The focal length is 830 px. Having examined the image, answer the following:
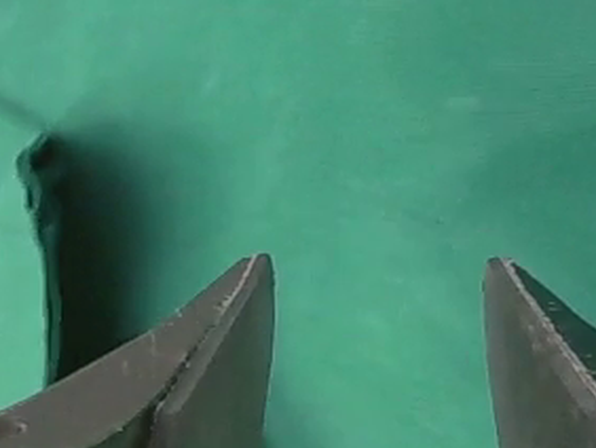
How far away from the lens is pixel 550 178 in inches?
7.37

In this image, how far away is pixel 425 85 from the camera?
0.662 ft

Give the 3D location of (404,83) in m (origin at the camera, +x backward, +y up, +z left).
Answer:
(-0.206, 0.035, -0.027)

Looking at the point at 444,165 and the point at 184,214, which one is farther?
the point at 184,214

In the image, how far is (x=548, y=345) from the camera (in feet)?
0.322

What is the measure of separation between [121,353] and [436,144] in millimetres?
123

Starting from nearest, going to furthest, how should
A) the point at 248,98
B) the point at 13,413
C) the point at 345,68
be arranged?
the point at 13,413 < the point at 345,68 < the point at 248,98

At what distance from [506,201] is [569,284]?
25 millimetres

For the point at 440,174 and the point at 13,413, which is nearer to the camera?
the point at 13,413

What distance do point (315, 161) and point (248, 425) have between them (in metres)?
0.123

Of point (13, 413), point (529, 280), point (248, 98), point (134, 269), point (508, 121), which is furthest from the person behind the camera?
point (134, 269)

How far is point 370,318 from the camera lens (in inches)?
9.55

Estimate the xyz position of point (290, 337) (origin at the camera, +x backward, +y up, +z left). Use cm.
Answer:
(-27.0, -3.6, 0.2)

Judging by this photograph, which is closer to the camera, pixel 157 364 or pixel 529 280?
pixel 157 364

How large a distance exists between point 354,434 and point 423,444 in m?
0.027

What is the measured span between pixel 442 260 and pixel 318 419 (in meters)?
0.085

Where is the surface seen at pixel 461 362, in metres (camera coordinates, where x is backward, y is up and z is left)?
(-0.225, -0.038, -0.045)

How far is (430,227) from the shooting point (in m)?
0.216

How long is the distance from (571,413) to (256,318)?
0.058 metres

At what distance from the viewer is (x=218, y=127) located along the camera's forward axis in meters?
0.258

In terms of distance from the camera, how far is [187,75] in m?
0.259

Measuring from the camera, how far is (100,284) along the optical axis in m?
0.335

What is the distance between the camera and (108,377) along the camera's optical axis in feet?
0.308
